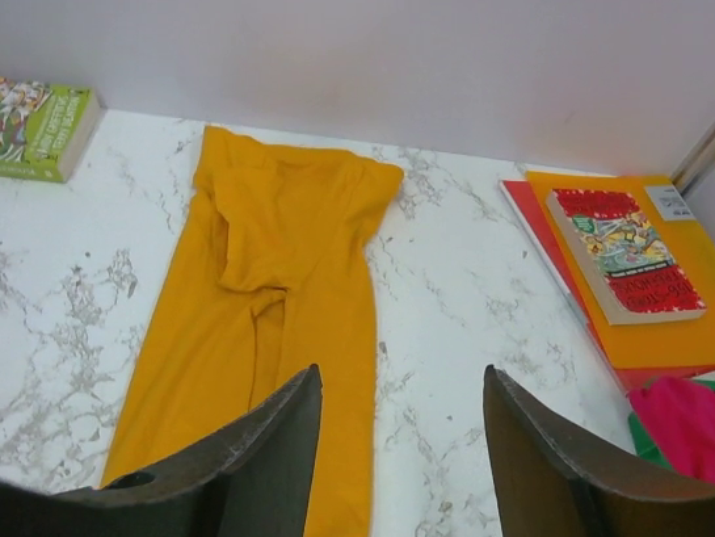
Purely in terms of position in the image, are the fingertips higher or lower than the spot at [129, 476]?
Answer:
higher
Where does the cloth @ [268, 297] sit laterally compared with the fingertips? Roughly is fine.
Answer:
left 13 centimetres
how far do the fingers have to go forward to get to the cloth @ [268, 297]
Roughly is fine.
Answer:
25 centimetres
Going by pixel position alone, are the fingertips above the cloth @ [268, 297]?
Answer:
no
